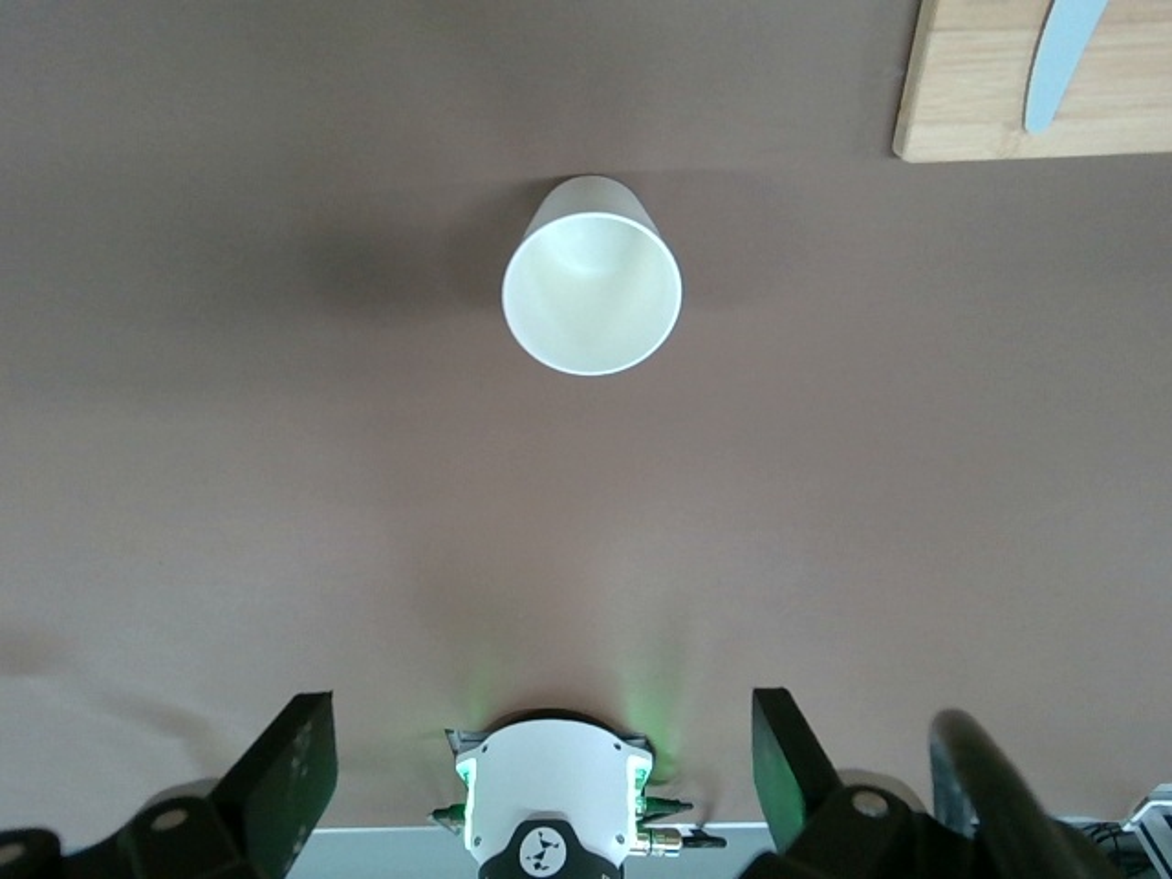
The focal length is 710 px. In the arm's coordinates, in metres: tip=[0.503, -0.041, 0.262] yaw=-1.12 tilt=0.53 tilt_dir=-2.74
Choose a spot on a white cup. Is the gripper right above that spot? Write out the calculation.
White cup: pixel (592, 275)
Spot straight below the gripper: (576, 256)
Offset right in the image ≈ 0.009 m
Offset up in the image ≈ -0.010 m
Image right, in the arm's axes = (cos(yaw), sin(yaw)) = (cos(-1.12), sin(-1.12)) = (0.436, -0.900)
Image up, in the arm's axes = (-sin(yaw), cos(yaw)) = (0.900, 0.436)
Move = offset right × image right + offset up × image up = 0.009 × (0.436, -0.900) + (-0.010) × (0.900, 0.436) = (-0.005, -0.012) m
Goal = tip + move = (0.503, -0.041) + (-0.005, -0.012) = (0.498, -0.053) m
Length of the move = √((-0.005)² + (-0.012)²) = 0.013 m
Lined up (within 0.02 m)? 0.013 < 0.02, so yes
